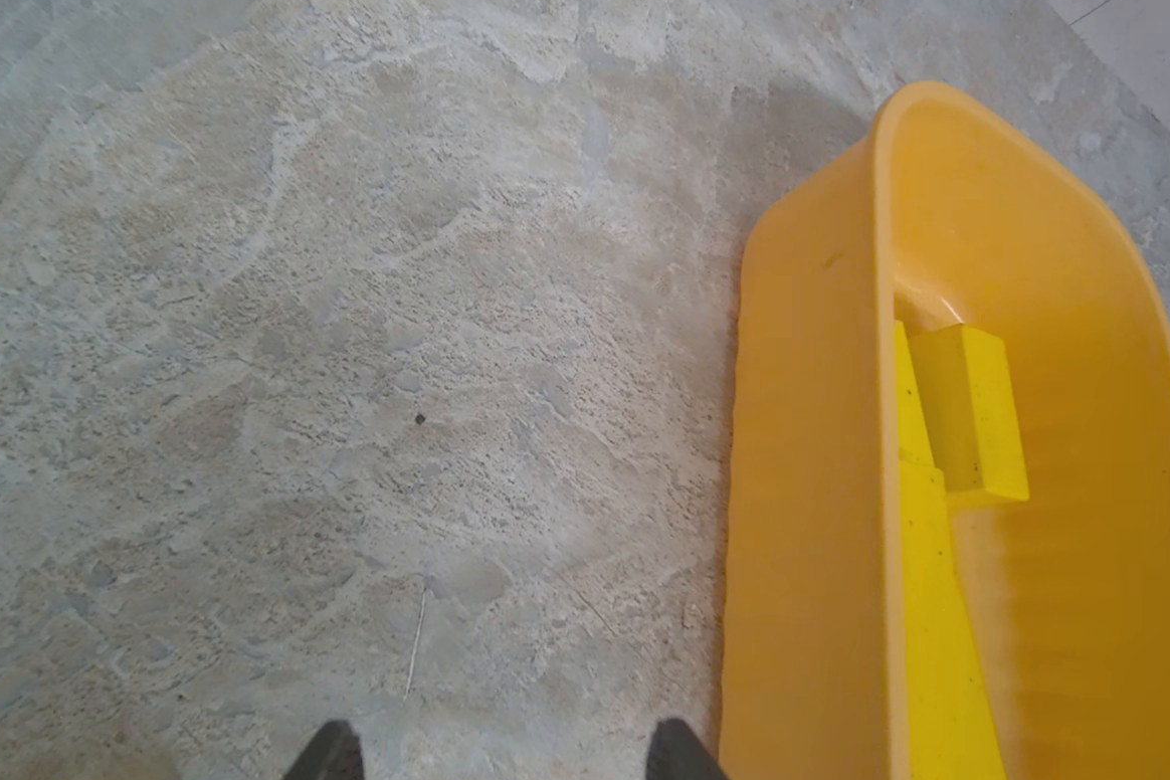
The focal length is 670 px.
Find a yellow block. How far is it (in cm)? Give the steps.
Position in the image: (960, 358)
Edges: (928, 427), (1014, 406)
Size in pixels = √((1014 − 928)² + (427 − 406)²) = 89 px
Real size ≈ 3.4 cm
Distance from the camera = focal length × real size ÷ size in pixels = 670 × 3.4 ÷ 89 = 25.6 cm
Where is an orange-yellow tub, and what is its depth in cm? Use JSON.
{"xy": [947, 227], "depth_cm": 25.8}
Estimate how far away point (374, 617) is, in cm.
15.7
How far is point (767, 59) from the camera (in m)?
0.28
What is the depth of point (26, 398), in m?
0.14
